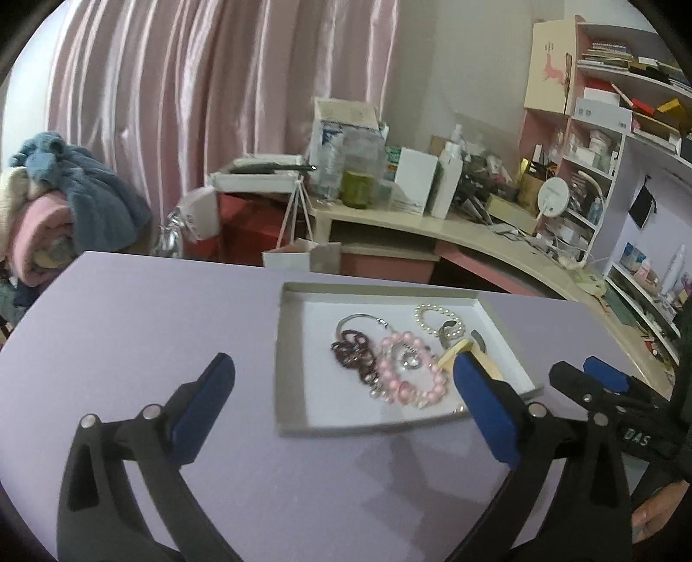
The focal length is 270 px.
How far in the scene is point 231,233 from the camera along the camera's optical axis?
0.63 meters

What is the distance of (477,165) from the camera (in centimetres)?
86.9

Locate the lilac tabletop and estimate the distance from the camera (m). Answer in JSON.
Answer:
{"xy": [142, 320], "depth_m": 0.256}

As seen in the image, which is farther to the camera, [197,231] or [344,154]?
[344,154]

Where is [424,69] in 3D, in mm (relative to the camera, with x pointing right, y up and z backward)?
(306, 826, -750)

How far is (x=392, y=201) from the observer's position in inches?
29.40

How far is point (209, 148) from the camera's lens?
76.6 centimetres

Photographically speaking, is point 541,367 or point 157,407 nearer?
point 157,407

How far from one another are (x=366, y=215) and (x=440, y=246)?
24.9 centimetres

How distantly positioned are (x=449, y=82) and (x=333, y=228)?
31.36 inches

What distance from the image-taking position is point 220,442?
0.566 feet

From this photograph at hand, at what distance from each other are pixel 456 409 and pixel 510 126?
124.9cm

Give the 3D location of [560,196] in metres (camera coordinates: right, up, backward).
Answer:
(0.806, 0.325, -0.710)

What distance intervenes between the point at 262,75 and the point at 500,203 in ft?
3.11

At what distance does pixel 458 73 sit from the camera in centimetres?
75.7

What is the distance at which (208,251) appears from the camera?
646 mm

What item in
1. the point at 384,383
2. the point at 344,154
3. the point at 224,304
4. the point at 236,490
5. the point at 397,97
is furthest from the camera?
the point at 397,97

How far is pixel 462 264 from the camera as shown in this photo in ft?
2.38
